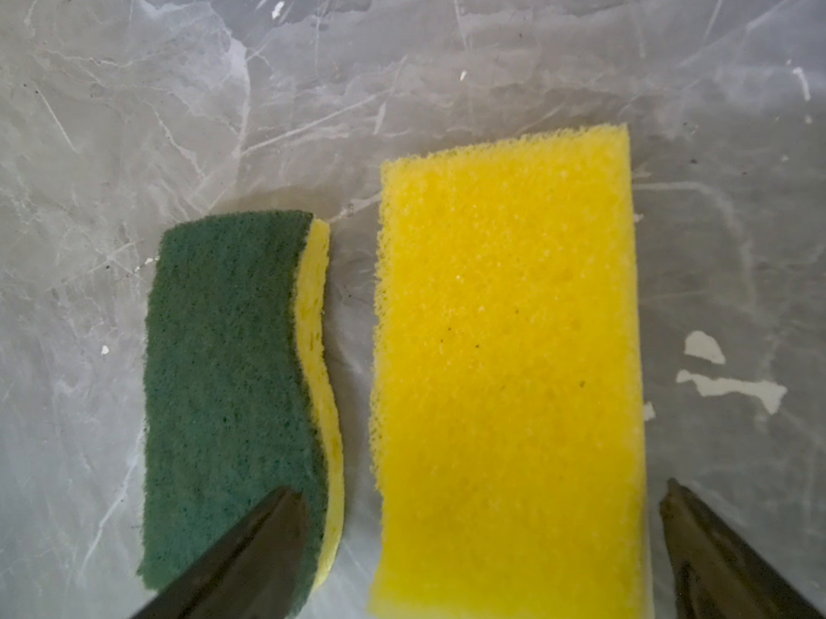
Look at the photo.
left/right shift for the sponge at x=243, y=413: Left 2.7 inches
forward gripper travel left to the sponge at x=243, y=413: 1.1 inches
